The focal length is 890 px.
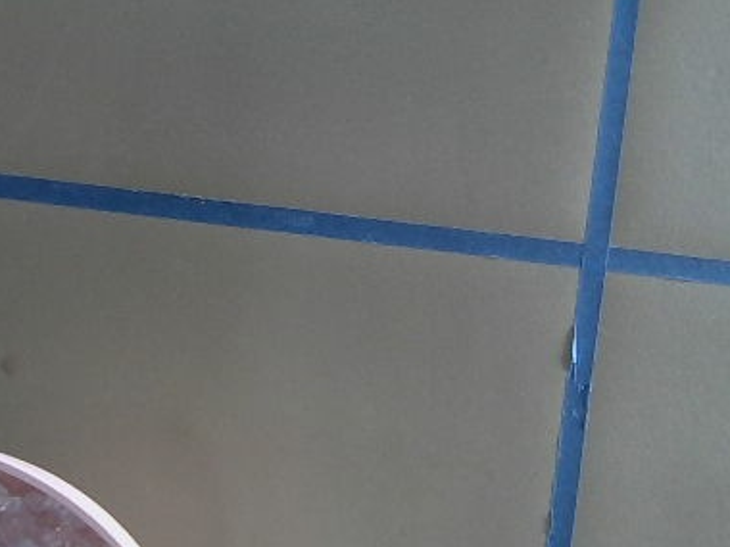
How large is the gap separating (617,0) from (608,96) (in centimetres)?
4.0

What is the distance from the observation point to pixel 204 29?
0.368 m

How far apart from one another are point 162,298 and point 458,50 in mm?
158

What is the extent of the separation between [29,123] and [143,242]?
6.7cm

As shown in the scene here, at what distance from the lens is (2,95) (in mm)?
360

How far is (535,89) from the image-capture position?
37.6 centimetres

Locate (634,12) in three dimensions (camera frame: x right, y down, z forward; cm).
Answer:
(11.0, -10.7, 38.1)

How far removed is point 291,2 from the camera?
37.1cm

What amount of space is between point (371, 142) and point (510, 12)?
0.256ft

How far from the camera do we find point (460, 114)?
37.3cm

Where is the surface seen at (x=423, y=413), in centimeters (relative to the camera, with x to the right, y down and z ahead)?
(2.4, 5.8, 36.4)

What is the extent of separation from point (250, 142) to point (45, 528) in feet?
0.560

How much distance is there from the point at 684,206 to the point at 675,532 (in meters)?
0.134

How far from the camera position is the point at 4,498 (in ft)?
1.007

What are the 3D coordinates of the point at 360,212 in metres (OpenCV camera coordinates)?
(-0.002, -0.025, 0.368)

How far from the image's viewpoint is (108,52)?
1.194ft

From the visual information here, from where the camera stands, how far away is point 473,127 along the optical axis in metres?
0.373

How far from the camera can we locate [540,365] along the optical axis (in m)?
0.369
